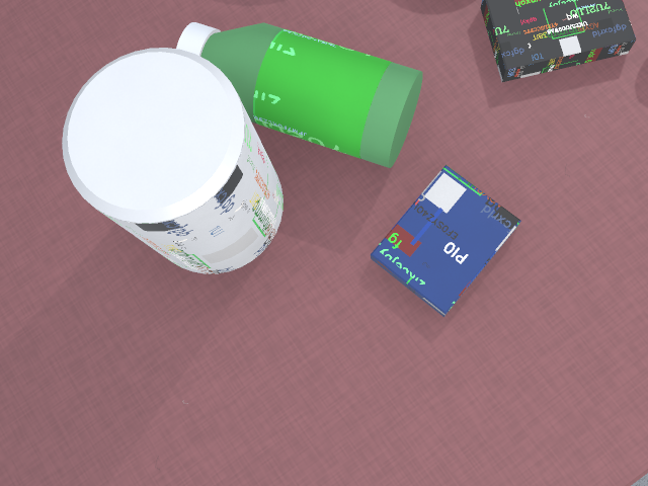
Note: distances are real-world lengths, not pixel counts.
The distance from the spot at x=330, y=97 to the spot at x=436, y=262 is 10 cm.
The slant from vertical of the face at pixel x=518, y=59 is 89°.
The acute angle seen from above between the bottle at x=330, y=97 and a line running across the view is 21°.
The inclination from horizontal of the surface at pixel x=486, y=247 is 0°.
